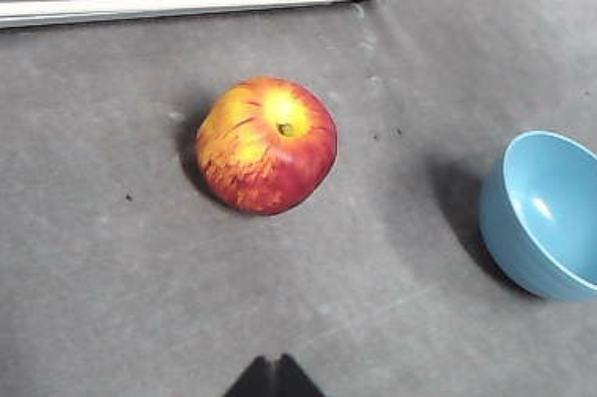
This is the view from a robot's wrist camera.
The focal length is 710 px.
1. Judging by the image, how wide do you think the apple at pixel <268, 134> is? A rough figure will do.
0.07 m
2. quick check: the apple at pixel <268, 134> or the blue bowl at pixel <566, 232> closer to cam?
the apple
